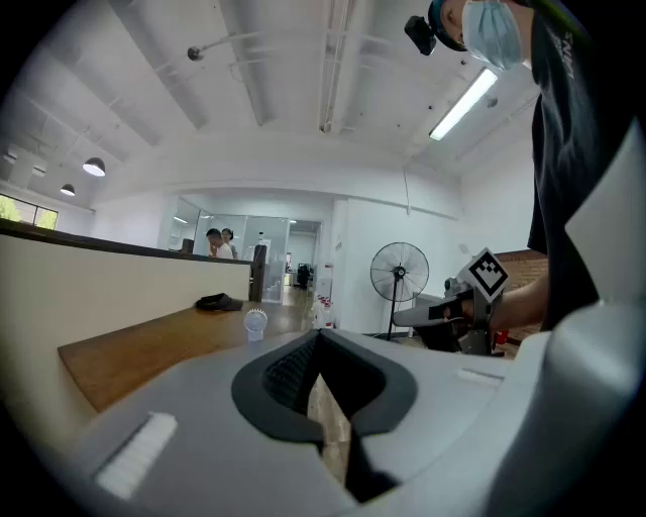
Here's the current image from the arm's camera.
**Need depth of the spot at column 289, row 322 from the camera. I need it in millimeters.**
698 mm

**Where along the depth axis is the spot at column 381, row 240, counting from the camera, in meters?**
2.232 m

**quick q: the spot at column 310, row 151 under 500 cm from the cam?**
yes

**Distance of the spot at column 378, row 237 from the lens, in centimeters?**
223.5 cm

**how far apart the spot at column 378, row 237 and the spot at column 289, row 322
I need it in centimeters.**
195.1 cm

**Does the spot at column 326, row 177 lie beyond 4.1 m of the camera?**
no

